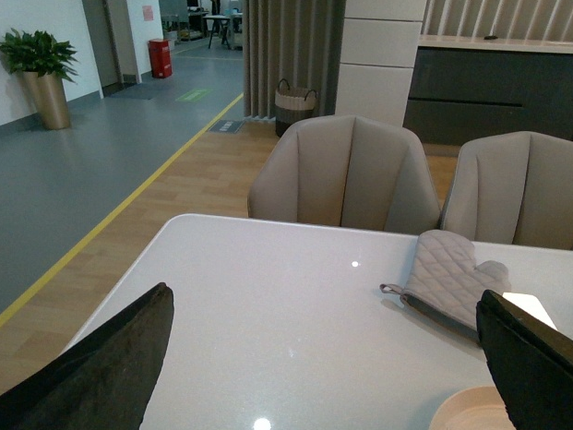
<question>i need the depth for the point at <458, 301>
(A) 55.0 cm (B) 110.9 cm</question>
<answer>(A)</answer>
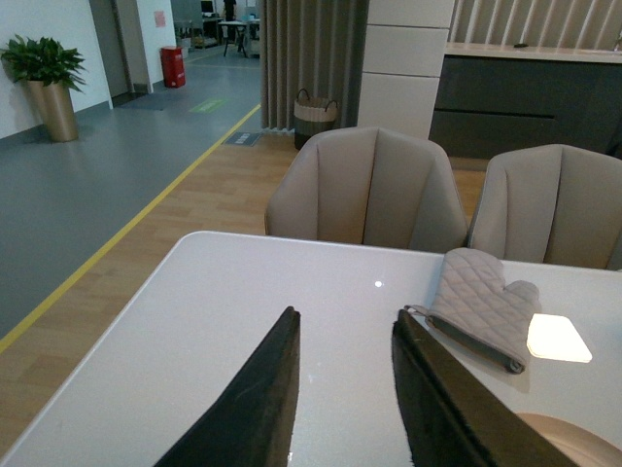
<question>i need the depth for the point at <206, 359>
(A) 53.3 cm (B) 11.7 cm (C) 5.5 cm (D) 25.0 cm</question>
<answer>(A)</answer>
